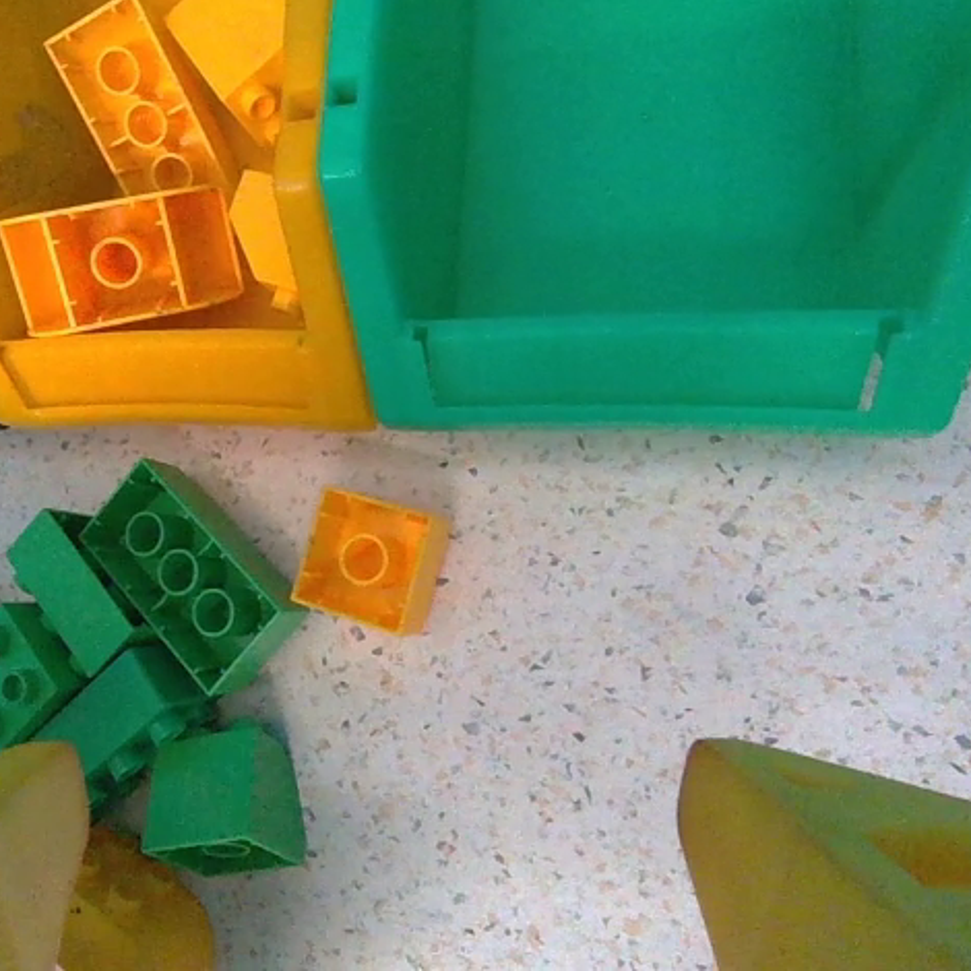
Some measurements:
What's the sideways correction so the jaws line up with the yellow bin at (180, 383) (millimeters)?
51 millimeters to the left
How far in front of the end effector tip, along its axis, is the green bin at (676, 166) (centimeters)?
Roughly 15.8 centimeters
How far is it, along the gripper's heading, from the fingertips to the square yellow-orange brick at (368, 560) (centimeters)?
Roughly 11.0 centimeters
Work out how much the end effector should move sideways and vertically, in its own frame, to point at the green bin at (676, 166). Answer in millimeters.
78 millimeters to the right and 54 millimeters up
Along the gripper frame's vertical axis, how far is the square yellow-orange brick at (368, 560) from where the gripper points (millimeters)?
38 millimeters down
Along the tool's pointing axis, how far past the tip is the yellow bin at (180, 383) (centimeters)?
Roughly 13.3 centimeters
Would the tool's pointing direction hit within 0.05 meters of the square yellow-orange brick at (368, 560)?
Yes
